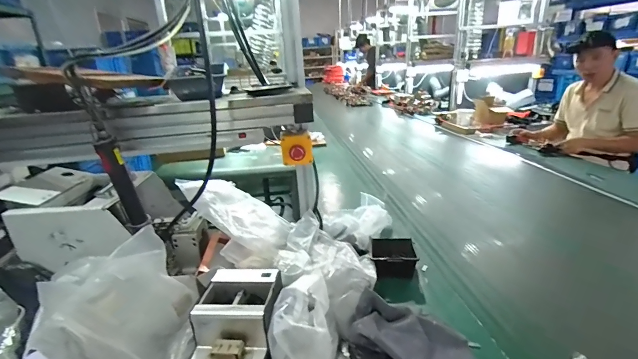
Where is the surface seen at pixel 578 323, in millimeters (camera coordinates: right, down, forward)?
(1360, 752, 1726)

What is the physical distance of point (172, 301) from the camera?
0.591m

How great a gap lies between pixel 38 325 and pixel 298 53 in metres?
0.688

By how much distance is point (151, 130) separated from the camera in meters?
0.660

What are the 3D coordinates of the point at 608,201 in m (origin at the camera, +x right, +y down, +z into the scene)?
(1.454, 0.109, 1.658)

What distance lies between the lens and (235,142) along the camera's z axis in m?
0.675

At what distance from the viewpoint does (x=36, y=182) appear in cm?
75.6

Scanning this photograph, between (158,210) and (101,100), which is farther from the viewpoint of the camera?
(158,210)

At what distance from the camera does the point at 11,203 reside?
635mm

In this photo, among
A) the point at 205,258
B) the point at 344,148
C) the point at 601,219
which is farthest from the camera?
the point at 344,148

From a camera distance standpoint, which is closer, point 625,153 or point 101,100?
point 101,100

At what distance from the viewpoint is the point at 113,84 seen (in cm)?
61.2

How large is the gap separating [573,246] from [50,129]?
2252 millimetres

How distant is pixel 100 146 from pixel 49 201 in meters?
0.206

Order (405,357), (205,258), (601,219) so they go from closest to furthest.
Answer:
1. (405,357)
2. (205,258)
3. (601,219)

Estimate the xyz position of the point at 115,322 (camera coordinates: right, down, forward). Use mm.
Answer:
(-332, 233, 538)

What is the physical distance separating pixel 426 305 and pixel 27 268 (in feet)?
2.667

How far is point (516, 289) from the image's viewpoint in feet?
6.172

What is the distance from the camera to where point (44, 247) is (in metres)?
0.647

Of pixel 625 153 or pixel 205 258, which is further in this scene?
pixel 625 153

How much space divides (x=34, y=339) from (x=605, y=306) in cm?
219.0

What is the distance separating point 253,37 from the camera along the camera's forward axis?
83.58 inches

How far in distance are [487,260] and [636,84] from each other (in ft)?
3.846
